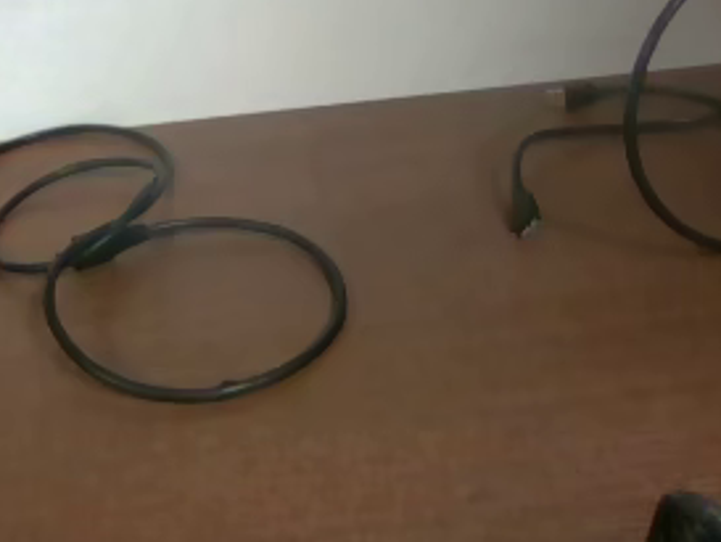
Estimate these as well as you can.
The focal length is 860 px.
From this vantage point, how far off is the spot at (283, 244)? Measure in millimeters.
Depth: 477 millimeters.

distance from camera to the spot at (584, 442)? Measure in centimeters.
35.7 centimeters, roughly.

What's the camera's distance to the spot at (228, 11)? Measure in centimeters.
Around 58.0 centimeters.

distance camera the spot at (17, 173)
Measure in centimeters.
That's 54.6 centimeters.

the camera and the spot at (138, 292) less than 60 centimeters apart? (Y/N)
Y.

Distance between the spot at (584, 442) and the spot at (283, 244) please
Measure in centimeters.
I'd say 19.5 centimeters.

